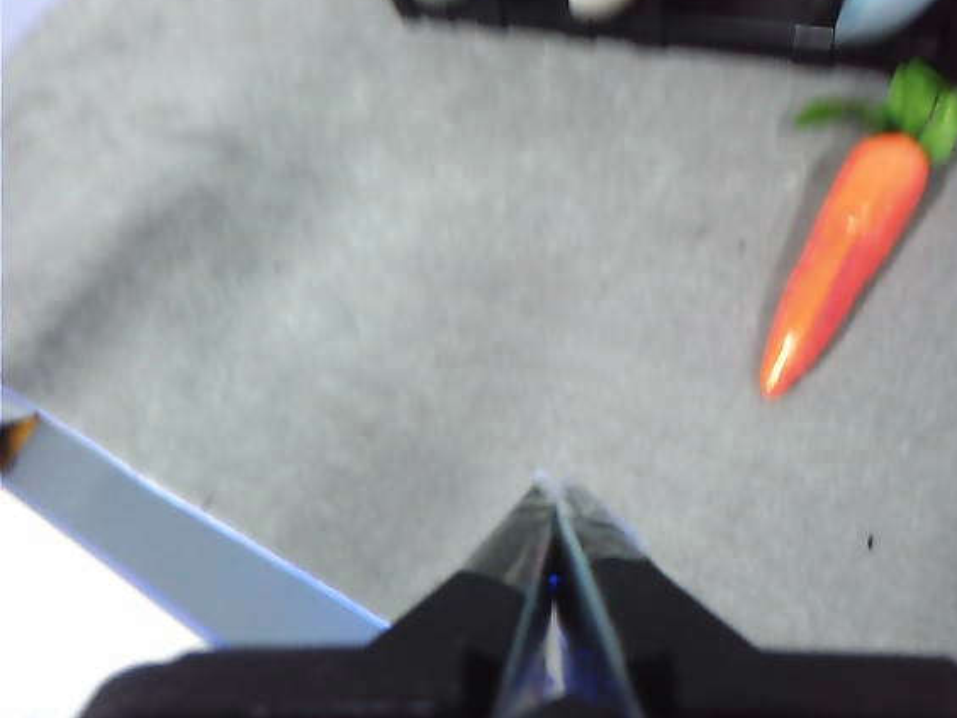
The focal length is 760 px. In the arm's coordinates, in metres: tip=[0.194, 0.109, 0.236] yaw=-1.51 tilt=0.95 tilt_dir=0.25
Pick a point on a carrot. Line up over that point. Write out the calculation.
Carrot: at (922, 121)
Spot straight below the gripper: (687, 692)
Error right in the image: about 0.141 m
Error up in the image: about 0.252 m
Image right, in the arm's axes = (cos(yaw), sin(yaw)) = (cos(-1.51), sin(-1.51)) = (0.061, -0.998)
Image up, in the arm's axes = (-sin(yaw), cos(yaw)) = (0.998, 0.061)
Move = error right * image right + error up * image up = 0.141 * (0.061, -0.998) + 0.252 * (0.998, 0.061) = (0.260, -0.125) m
Goal = tip + move = (0.194, 0.109) + (0.260, -0.125) = (0.454, -0.016) m
Length of the move = sqrt(0.260^2 + (-0.125)^2) = 0.288 m
Already lined up (within 0.02 m)? 0.288 >= 0.02, so no
